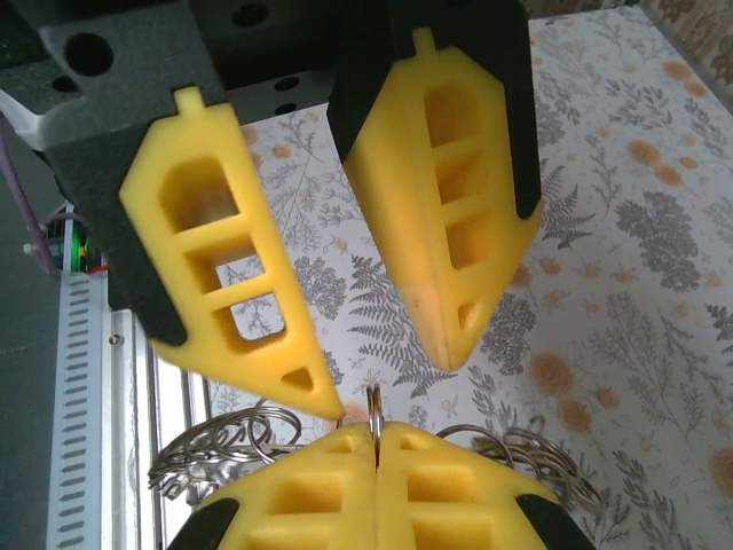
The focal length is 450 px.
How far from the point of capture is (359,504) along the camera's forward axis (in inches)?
2.41

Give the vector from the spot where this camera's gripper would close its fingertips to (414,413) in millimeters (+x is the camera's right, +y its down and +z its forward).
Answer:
(38, 88, 306)

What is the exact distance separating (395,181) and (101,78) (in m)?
0.052

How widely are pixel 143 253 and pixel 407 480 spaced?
5.4cm

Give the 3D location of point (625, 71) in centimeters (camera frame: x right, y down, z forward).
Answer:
(36.0, -28.6, 62.2)

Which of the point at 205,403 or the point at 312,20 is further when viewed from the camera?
the point at 205,403

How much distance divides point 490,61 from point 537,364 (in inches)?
15.45

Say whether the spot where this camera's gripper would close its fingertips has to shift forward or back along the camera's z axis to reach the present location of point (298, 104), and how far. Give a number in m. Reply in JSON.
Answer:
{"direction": "forward", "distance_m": 0.031}

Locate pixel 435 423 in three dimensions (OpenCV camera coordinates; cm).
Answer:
(5.8, 13.2, 39.5)

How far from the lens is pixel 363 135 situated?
99 mm

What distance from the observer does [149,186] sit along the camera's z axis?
0.067 meters

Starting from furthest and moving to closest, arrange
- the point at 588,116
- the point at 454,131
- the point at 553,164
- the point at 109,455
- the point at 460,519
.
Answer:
the point at 588,116 → the point at 553,164 → the point at 109,455 → the point at 454,131 → the point at 460,519

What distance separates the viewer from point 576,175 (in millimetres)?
532

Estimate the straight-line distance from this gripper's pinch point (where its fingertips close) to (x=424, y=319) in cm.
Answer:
2.9

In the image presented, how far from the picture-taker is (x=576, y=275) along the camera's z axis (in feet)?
1.540

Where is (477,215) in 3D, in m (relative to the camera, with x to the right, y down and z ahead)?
(0.021, -0.012, 0.089)

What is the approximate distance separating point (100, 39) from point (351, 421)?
0.369 metres

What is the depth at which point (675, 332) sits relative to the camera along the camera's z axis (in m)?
0.443

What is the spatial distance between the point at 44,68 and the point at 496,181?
8.6cm

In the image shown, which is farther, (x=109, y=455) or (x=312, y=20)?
(x=109, y=455)

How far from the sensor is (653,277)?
47.1cm

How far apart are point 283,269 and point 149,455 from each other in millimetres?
376

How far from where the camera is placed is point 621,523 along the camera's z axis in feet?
1.195

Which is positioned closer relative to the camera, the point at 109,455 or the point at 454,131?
the point at 454,131

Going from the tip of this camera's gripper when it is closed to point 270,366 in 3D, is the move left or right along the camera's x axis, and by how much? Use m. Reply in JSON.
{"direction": "left", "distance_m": 0.019}

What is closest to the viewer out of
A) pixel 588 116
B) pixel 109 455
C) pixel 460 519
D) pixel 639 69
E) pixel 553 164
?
pixel 460 519

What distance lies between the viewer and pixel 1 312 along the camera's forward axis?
0.427 meters
